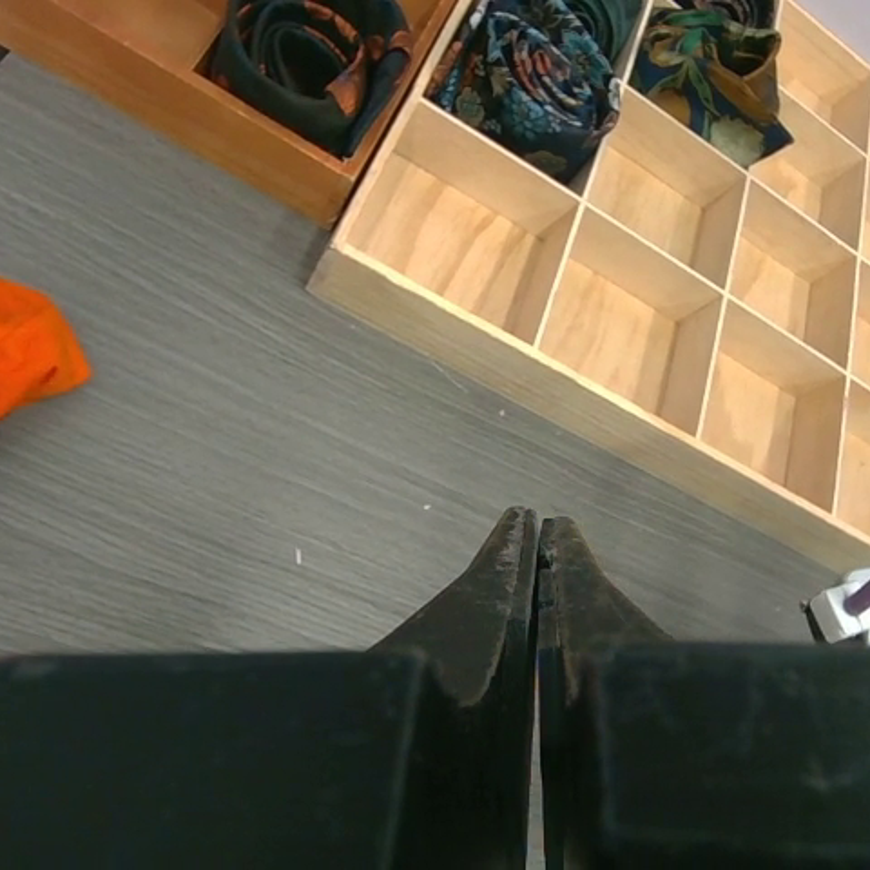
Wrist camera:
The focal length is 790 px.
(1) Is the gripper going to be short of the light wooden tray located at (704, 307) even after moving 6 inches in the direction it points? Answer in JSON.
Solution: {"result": true}
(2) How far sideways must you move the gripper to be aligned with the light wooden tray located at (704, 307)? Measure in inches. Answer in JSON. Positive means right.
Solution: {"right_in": 4.1}
